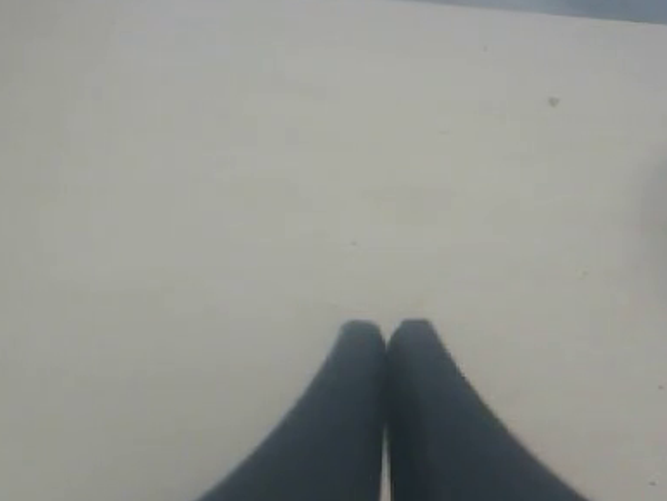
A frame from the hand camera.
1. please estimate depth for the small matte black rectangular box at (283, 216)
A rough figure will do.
No small matte black rectangular box visible.
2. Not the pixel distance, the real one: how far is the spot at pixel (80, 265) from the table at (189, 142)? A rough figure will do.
11 centimeters.
